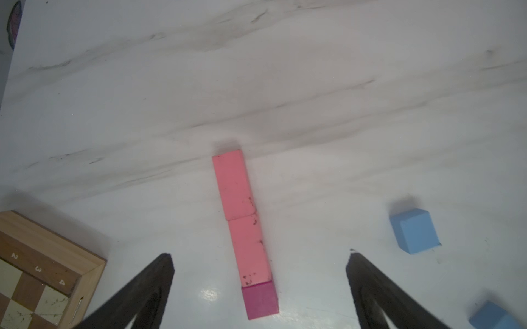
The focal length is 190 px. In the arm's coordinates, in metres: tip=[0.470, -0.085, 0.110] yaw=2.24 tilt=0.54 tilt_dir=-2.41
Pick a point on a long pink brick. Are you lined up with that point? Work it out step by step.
Long pink brick: at (229, 163)
Spot straight below the gripper: (264, 219)
Gap right in the picture ≈ -0.032 m
Gap up in the picture ≈ 0.052 m
Picture right, in the arm's axes = (cos(yaw), sin(yaw)) = (cos(2.24), sin(2.24)) = (-0.620, 0.784)
Picture up, in the arm's axes = (-sin(yaw), cos(yaw)) = (-0.784, -0.620)
Move = gap right × picture right + gap up × picture up = -0.032 × (-0.620, 0.784) + 0.052 × (-0.784, -0.620) = (-0.021, -0.057) m
New position = tip + move = (0.470, -0.085) + (-0.021, -0.057) = (0.449, -0.142) m
Distance to move = √((-0.021)² + (-0.057)²) = 0.061 m
Lined up (within 0.02 m)? 0.061 ≥ 0.02, so no
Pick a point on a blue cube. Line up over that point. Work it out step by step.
Blue cube: at (416, 235)
Spot straight below the gripper: (264, 219)
Gap right in the picture ≈ 0.139 m
Gap up in the picture ≈ -0.010 m
Picture right, in the arm's axes = (cos(yaw), sin(yaw)) = (cos(2.24), sin(2.24)) = (-0.620, 0.784)
Picture up, in the arm's axes = (-sin(yaw), cos(yaw)) = (-0.784, -0.620)
Move = gap right × picture right + gap up × picture up = 0.139 × (-0.620, 0.784) + (-0.010) × (-0.784, -0.620) = (-0.078, 0.115) m
New position = tip + move = (0.470, -0.085) + (-0.078, 0.115) = (0.392, 0.030) m
Distance to move = √((-0.078)² + 0.115²) = 0.139 m
Lined up before the move (within 0.02 m)? 0.139 ≥ 0.02, so no
